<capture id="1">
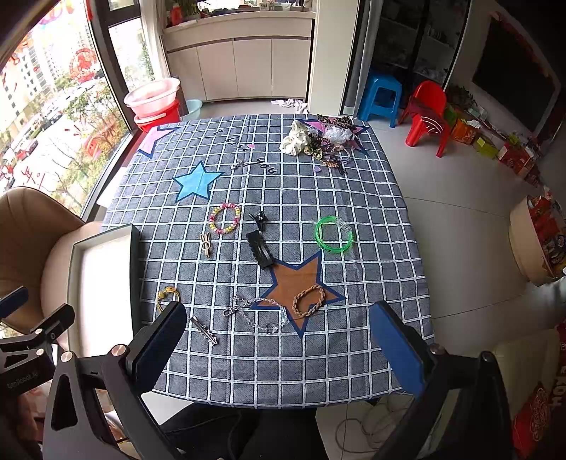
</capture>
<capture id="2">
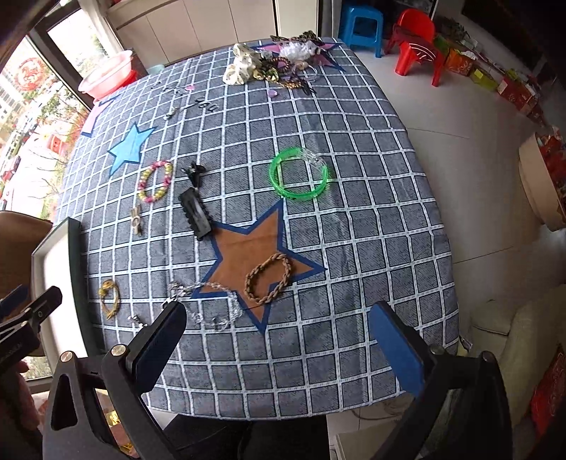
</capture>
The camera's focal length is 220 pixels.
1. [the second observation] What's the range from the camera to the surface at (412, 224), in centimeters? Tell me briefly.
Roughly 25.3 cm from the viewpoint.
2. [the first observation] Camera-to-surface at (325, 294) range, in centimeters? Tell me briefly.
Estimated at 37.1 cm.
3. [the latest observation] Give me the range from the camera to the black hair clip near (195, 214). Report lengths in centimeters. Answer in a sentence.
It's about 27.5 cm away.
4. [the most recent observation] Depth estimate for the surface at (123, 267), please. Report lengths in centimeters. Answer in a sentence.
I'd say 26.9 cm.
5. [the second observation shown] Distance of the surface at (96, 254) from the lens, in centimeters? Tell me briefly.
28.0 cm.
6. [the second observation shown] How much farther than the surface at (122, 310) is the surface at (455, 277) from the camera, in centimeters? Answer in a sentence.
The surface at (455, 277) is 48.3 cm farther back.
